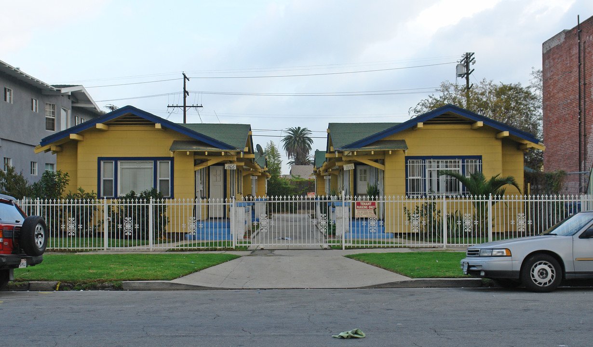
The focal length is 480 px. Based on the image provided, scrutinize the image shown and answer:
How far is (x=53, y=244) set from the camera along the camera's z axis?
46.9 feet

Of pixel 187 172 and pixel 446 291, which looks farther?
pixel 187 172

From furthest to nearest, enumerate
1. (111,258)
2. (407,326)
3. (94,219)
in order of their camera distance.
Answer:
(94,219) > (111,258) > (407,326)

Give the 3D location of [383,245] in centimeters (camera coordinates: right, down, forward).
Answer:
(262, 218, 1449)

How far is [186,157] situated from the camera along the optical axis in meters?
17.7

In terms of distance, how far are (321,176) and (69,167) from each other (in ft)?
64.9

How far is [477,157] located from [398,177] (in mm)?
3098

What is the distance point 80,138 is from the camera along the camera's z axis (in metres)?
17.7

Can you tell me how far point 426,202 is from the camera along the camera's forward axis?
16859 mm

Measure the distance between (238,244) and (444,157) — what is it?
27.3 ft

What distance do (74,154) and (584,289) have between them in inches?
676

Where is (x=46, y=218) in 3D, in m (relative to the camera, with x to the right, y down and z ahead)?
(-7.80, 1.39, 14.91)

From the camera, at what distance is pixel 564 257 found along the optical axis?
27.9 feet

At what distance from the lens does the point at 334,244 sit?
15.1m

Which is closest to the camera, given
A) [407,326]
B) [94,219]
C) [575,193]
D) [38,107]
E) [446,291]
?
[407,326]

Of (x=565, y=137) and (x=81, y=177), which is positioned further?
(x=565, y=137)

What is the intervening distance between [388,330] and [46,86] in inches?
1012

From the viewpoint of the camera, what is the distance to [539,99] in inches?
1458

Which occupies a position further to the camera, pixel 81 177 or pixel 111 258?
pixel 81 177

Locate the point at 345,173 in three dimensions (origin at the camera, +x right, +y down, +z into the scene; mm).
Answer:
(2364, 12, 22922)

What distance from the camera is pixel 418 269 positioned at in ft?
34.3

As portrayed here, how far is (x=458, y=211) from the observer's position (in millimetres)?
17000

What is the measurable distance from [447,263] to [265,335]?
22.3 feet
